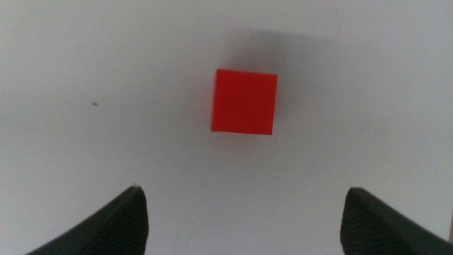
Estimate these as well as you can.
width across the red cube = 49mm
